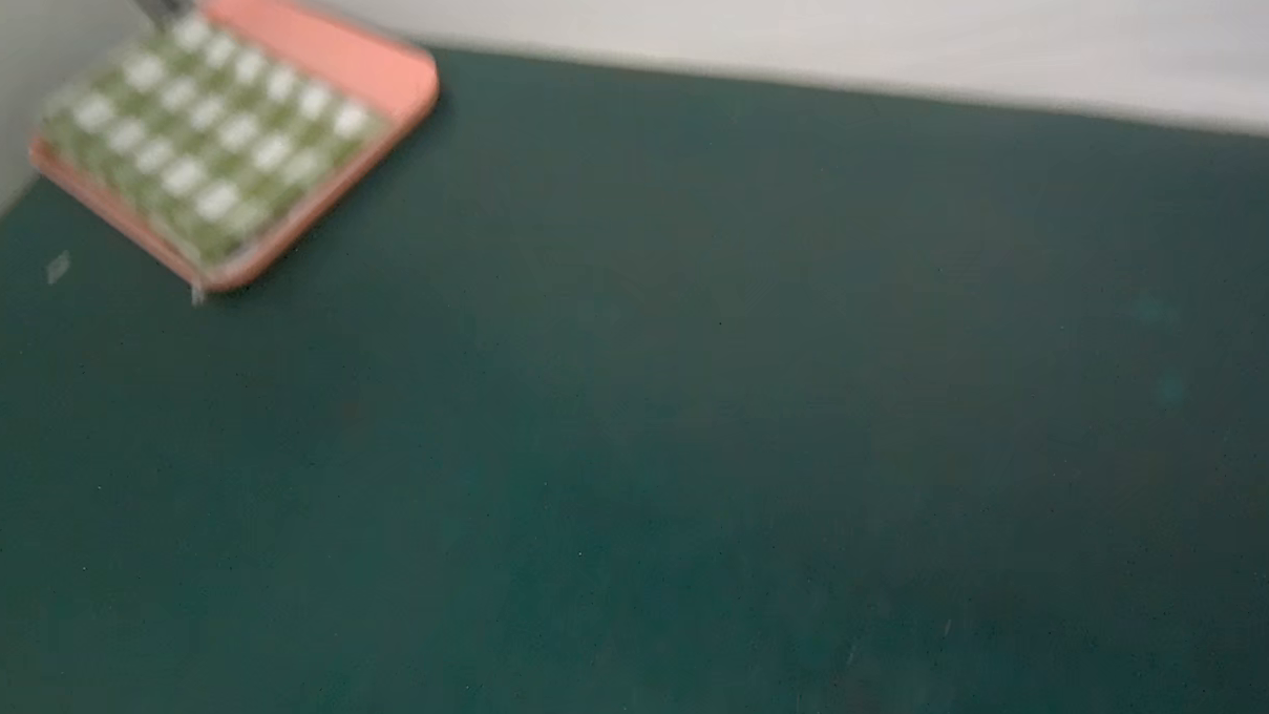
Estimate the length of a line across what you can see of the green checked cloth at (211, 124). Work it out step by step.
Real size ≈ 16.2 cm
Opposite edges: (140, 213), (268, 54)
Size in pixels = √((268 - 140)² + (213 - 54)²) = 204 px
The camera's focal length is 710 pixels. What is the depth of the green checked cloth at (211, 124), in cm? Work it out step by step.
Depth = focal length · real size / size in pixels = 710 · 16.2 / 204 = 56.4 cm
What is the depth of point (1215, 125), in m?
0.419
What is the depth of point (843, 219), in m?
0.429
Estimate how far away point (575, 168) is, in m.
0.487
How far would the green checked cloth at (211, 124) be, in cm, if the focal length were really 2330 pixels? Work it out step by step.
Depth = focal length · real size / size in pixels = 2330 · 16.2 / 204 = 185.0 cm
